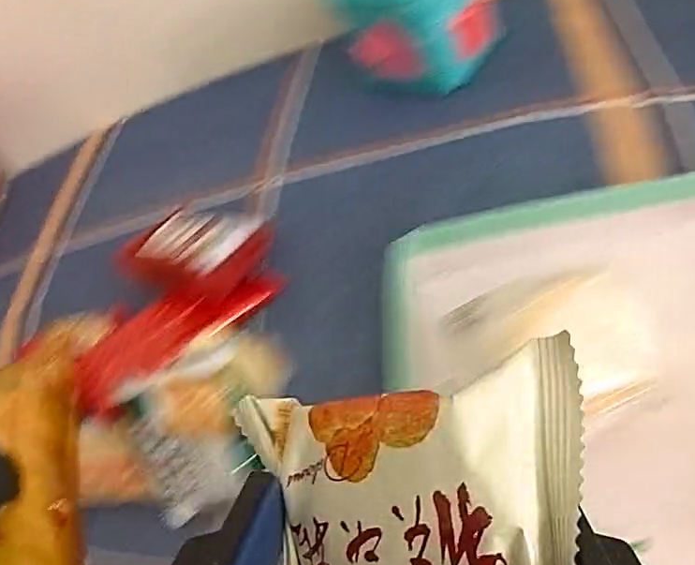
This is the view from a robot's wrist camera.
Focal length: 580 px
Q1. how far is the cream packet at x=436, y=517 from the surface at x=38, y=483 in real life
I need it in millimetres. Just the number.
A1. 140

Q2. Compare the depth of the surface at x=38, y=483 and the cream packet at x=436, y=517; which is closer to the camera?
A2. cream packet at x=436, y=517

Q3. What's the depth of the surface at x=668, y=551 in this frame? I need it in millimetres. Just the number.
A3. 162

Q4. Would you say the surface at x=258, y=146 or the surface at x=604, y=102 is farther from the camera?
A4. surface at x=258, y=146

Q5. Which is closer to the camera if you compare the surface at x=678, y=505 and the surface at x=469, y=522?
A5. surface at x=469, y=522

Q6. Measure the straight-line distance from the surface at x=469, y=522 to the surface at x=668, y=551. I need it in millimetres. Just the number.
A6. 128

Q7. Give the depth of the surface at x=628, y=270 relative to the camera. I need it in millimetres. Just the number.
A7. 228

